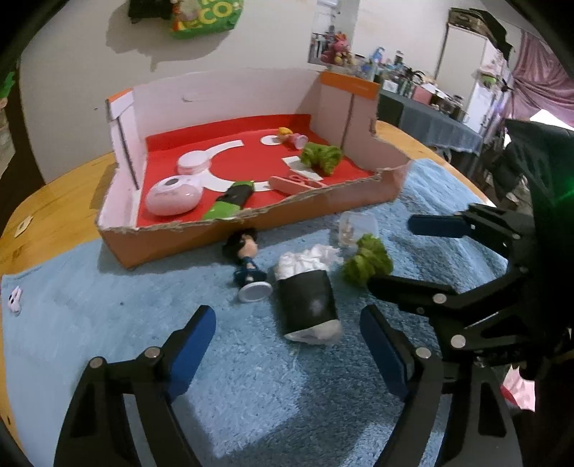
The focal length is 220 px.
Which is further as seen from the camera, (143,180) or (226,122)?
(226,122)

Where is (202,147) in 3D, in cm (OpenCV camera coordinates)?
(-11.5, -13.8, 26.0)

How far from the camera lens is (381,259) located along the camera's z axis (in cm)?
13.9

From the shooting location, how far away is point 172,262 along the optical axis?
14.8cm

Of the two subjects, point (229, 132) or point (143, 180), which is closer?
point (143, 180)

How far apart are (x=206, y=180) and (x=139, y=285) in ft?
0.42

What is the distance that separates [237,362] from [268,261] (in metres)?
0.07

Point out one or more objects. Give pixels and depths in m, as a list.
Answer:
- blue towel (107, 323): 0.109 m
- black roll (308, 300): 0.122 m

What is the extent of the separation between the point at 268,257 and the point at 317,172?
0.410 feet

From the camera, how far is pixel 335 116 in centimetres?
26.8

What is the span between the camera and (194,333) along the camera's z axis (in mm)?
83

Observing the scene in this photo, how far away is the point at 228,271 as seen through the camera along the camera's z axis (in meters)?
0.15

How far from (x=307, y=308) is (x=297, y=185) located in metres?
0.11

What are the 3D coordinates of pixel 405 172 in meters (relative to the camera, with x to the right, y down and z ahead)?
(0.115, -0.075, 0.184)

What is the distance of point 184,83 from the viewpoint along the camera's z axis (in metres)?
0.20

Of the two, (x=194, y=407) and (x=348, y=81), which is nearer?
(x=194, y=407)

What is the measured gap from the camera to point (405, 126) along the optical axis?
74.3 centimetres

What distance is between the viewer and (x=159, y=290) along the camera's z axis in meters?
0.13
